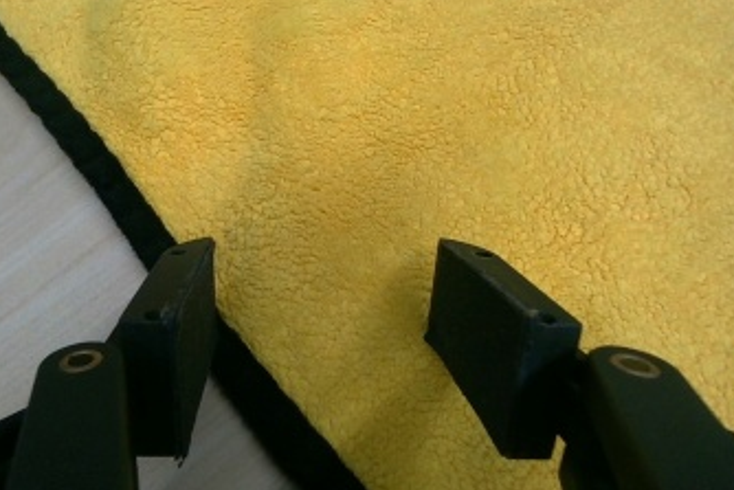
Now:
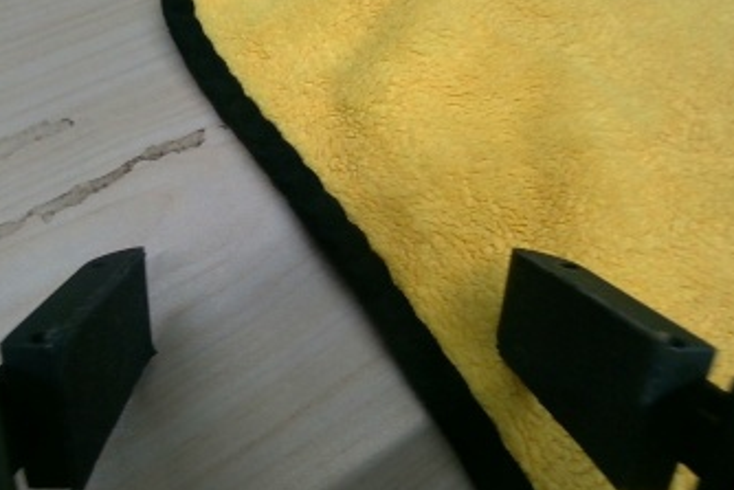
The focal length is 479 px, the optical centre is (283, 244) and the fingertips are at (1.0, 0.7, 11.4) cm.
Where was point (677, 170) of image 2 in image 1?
[378, 48]
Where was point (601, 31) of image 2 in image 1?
out of view
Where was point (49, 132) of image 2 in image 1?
out of view
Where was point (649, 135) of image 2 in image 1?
[356, 21]
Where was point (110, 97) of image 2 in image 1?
out of view
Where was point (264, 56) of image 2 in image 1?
out of view
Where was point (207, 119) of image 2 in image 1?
out of view
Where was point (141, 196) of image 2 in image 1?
out of view
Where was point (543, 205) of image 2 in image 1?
[258, 92]
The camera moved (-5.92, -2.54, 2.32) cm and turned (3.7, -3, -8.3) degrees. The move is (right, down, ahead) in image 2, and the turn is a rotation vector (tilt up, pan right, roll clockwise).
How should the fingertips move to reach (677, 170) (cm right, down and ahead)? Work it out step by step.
Same point in image 1: (378, 48)
Lens distortion: small
Without the rotation = (378, 48) rotated by (-3.7, 3, 8.3) degrees = (427, 98)
Parallax in x = 427 - 677 = -250 px
Pixels from centre = 427 - 283 = 144 px
Depth = (focal length × move right - pixels from centre × move ahead) / parallax = (479 × (-5.92) - 144 × 2.32) / (-250) = (-2835.68 - 334.08) / (-250) = -3169.76 / (-250) = 12.7 cm
Right of the camera ≈ 10.6 cm
Down from the camera ≈ -2.0 cm
Offset = (right, down, depth) - fingertips = (10.6, -2.0, 12.7) - (1.0, 0.7, 11.4) = (9.6, -2.7, 1.3) cm
Between the fingers? no
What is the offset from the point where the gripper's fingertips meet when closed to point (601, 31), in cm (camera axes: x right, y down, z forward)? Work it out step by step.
Same point in image 1: out of view, so can't triangulate
Estimated depth ≈ 14.4 cm
Right of the camera ≈ 9.7 cm
Down from the camera ≈ -6.5 cm
Offset = (right, down, depth) - fingertips = (9.7, -6.5, 14.4) - (1.0, 0.7, 11.4) = (8.7, -7.2, 3.0) cm
Between the fingers? no
